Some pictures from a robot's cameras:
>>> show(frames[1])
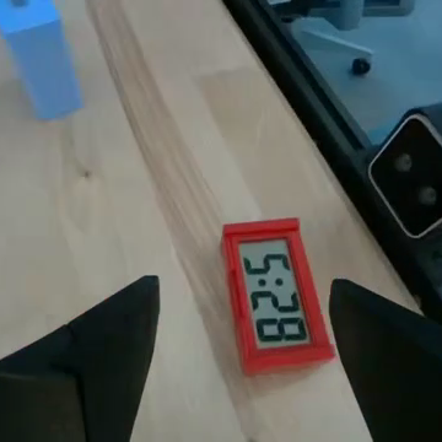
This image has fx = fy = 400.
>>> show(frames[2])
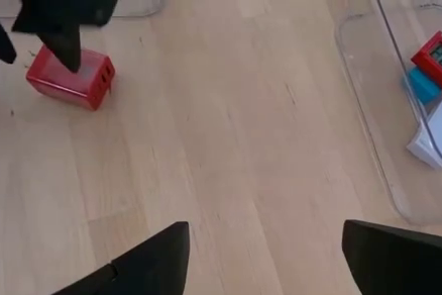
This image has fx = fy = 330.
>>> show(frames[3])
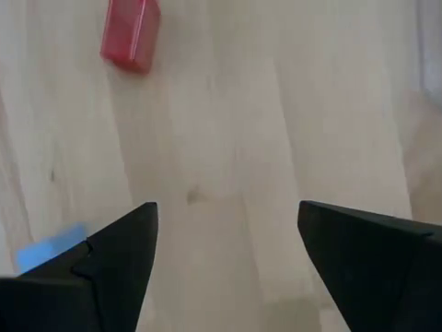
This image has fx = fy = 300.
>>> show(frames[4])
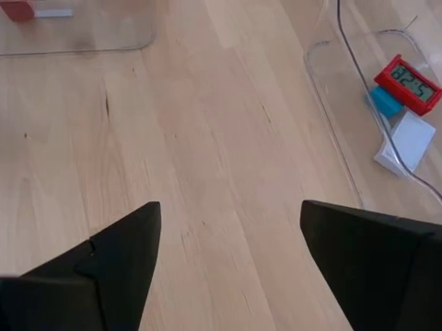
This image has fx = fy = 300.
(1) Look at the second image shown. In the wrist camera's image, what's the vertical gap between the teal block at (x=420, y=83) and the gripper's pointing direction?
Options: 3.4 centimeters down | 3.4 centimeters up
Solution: 3.4 centimeters up
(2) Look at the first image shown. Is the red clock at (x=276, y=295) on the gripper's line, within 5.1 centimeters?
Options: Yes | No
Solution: Yes
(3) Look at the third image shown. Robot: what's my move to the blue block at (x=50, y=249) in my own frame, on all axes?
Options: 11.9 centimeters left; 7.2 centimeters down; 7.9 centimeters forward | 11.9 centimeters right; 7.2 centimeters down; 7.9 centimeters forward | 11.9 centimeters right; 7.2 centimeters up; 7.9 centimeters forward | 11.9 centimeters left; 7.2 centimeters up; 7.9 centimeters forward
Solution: 11.9 centimeters left; 7.2 centimeters down; 7.9 centimeters forward
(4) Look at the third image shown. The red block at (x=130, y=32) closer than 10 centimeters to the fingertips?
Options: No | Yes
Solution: No
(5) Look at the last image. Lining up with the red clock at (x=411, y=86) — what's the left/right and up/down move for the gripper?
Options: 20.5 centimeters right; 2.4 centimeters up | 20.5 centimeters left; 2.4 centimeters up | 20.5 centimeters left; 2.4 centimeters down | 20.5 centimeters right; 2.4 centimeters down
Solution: 20.5 centimeters right; 2.4 centimeters up
